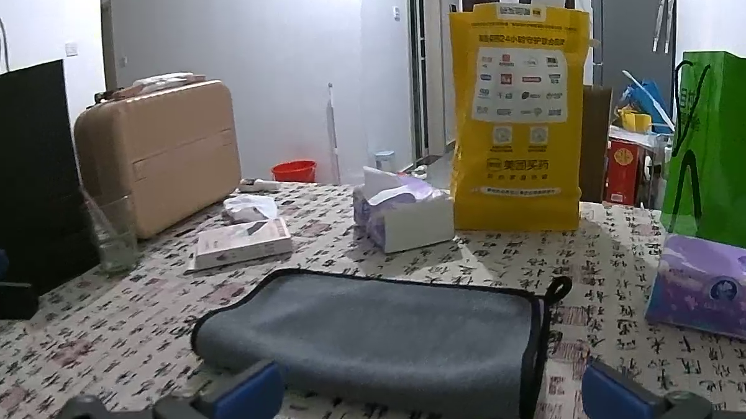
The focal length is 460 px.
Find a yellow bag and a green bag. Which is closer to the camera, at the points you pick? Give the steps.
Yellow bag: pixel (517, 57), depth: about 50.7 cm
Green bag: pixel (724, 135), depth: about 45.5 cm
Compare the depths: 45.5 < 50.7
Closer to the camera: green bag
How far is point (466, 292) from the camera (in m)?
0.462
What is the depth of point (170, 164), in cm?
66.0
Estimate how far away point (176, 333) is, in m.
0.418
